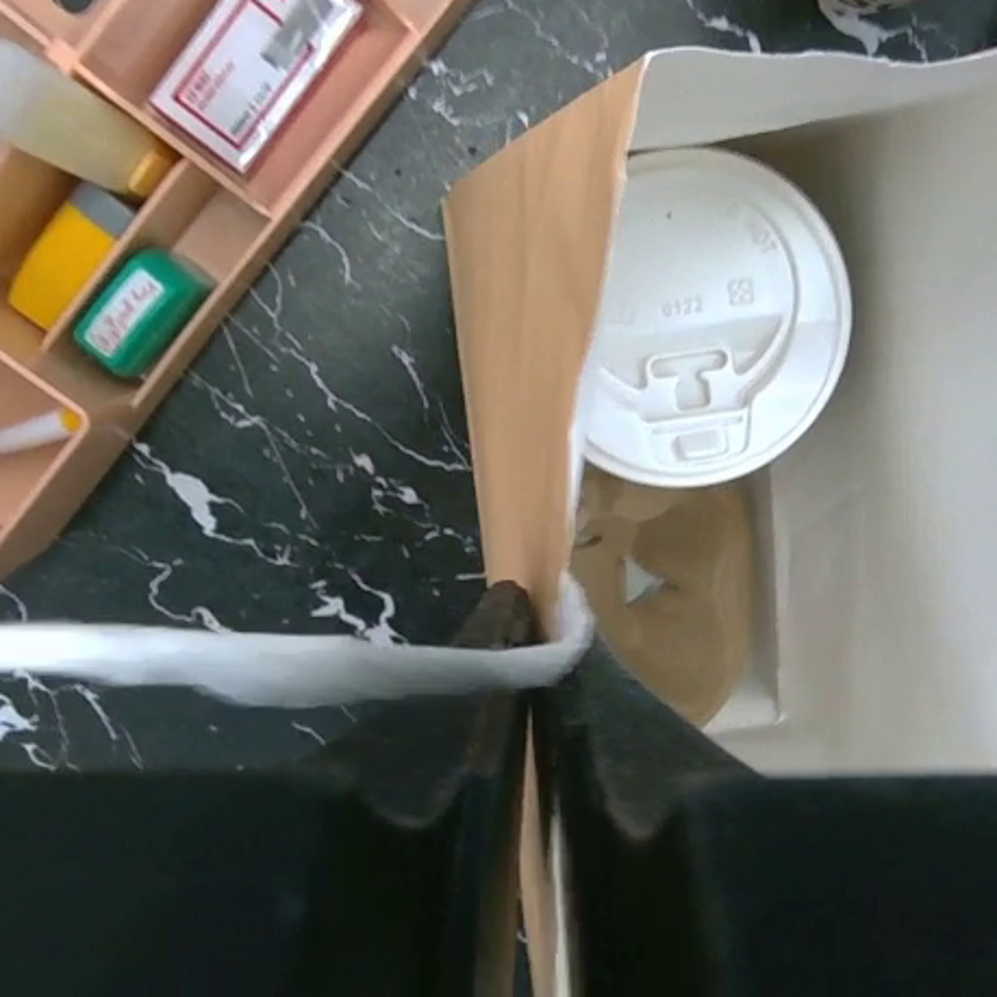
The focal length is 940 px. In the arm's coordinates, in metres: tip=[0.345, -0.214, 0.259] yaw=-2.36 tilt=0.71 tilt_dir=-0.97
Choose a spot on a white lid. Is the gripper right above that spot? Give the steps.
White lid: at (761, 361)
Going straight down, the gripper lands at: (450, 423)
Offset right in the picture: about 0.064 m
Offset up in the picture: about 0.033 m
Picture right, in the arm's axes = (cos(yaw), sin(yaw)) = (cos(-2.36), sin(-2.36)) = (-0.710, -0.704)
Picture up, in the arm's axes = (-sin(yaw), cos(yaw)) = (0.704, -0.710)
Move = offset right * picture right + offset up * picture up = 0.064 * (-0.710, -0.704) + 0.033 * (0.704, -0.710) = (-0.022, -0.068) m
New position = tip + move = (0.345, -0.214) + (-0.022, -0.068) = (0.323, -0.282) m
Distance to move = sqrt((-0.022)^2 + (-0.068)^2) = 0.071 m
Lined up (within 0.02 m)? 0.071 >= 0.02, so no
